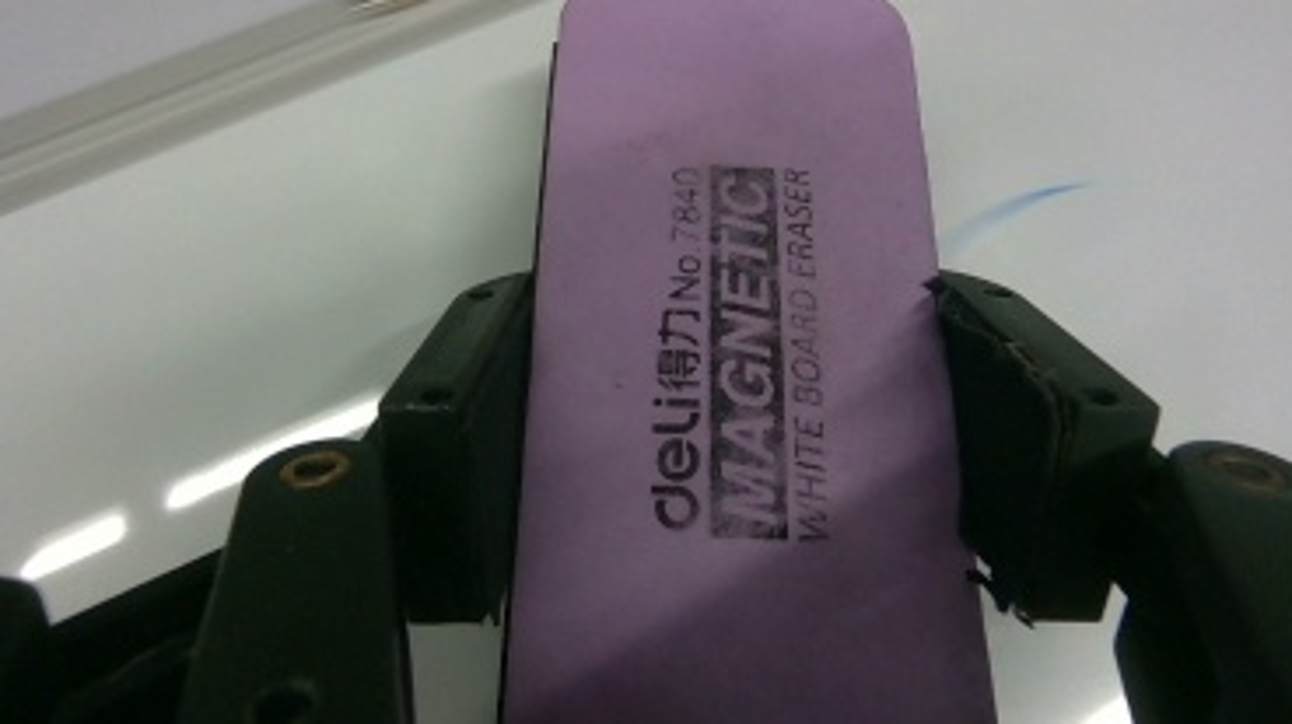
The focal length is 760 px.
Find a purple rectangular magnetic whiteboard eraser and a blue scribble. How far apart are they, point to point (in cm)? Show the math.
Purple rectangular magnetic whiteboard eraser: pixel (744, 592), depth ~ 7.5 cm
Blue scribble: pixel (971, 229), depth ~ 12.9 cm
Gap across the image ~ 6.1 cm
Depth gap = 12.9 - 7.5 = 5.4 cm
Straight-line distance = sqrt(gap across the image**2 + depth gap**2) = sqrt(6.1**2 + 5.4**2) = 8.1 cm
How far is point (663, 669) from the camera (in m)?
0.07
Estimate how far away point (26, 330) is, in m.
0.12
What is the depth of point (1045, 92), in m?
0.14
